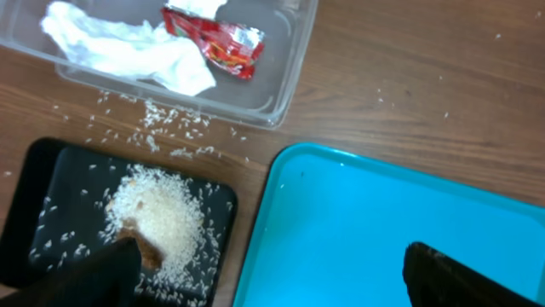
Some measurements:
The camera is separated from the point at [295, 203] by 37.5 cm.
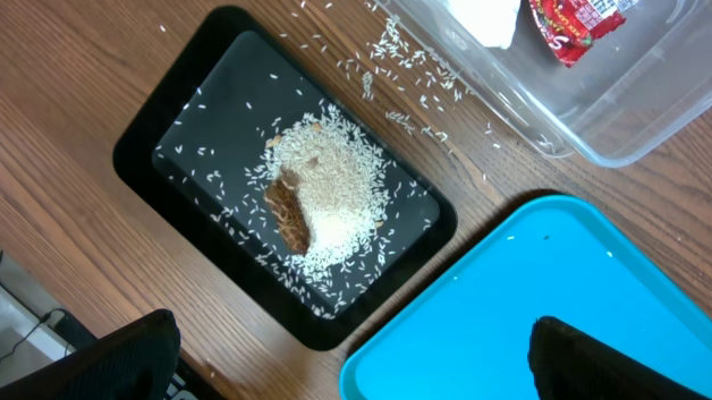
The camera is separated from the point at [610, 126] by 27.2 cm.
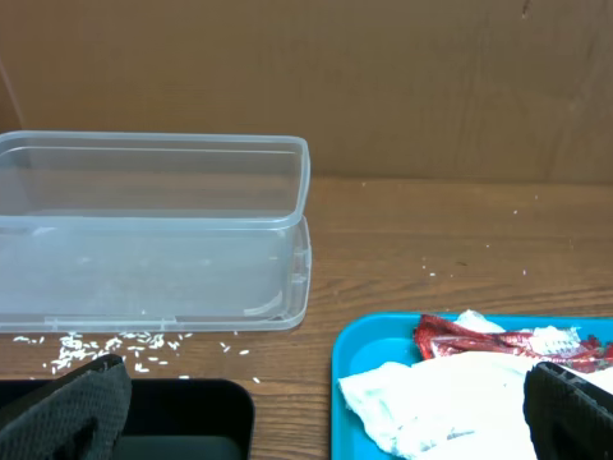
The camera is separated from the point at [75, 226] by 27.9 cm.
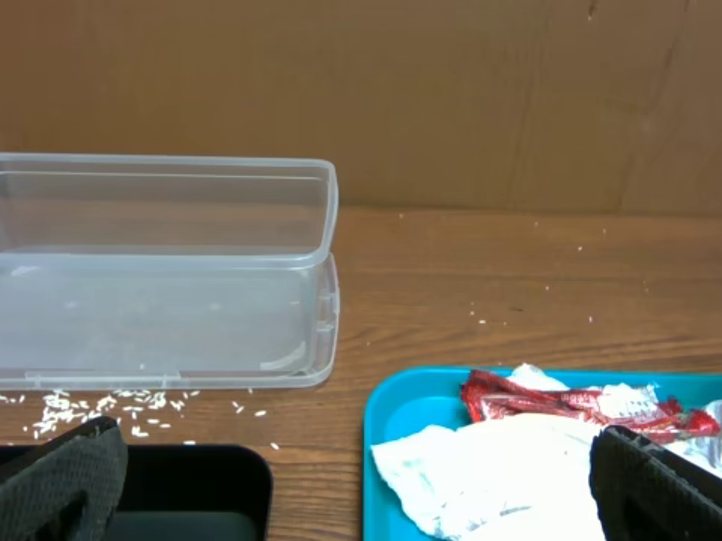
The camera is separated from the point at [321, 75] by 52.4 cm.
